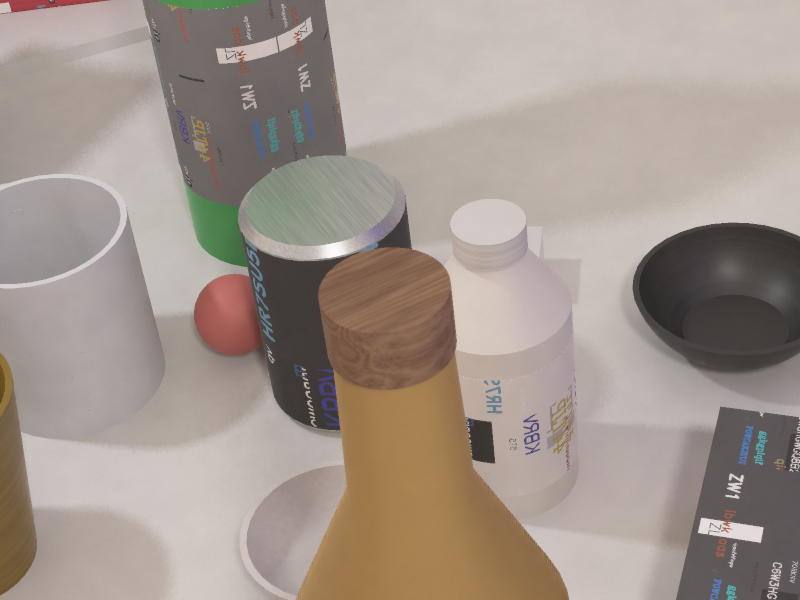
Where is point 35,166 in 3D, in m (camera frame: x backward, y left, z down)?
(-0.967, 0.212, -0.078)

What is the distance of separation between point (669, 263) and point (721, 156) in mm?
124

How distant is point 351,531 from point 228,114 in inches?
17.02

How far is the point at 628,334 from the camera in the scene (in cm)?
80.5

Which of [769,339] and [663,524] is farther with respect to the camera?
[769,339]

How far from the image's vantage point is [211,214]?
861mm

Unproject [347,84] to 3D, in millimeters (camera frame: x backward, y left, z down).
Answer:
(-1001, 32, -130)

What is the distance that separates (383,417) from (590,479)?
0.37m

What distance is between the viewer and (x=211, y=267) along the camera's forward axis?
0.88 m

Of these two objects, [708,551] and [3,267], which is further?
[3,267]

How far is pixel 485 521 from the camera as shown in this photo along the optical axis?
0.41 m

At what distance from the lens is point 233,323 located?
2.609 ft

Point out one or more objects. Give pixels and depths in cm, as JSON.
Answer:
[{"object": "bowl", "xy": [724, 294], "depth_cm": 81.4}, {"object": "ball", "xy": [228, 315], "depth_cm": 79.5}]

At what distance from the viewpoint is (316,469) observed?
71.9 cm

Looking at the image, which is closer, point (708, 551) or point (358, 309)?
point (358, 309)

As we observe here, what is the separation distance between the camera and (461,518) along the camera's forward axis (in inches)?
15.99

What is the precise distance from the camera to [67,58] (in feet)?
3.45

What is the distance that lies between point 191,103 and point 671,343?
0.26 metres
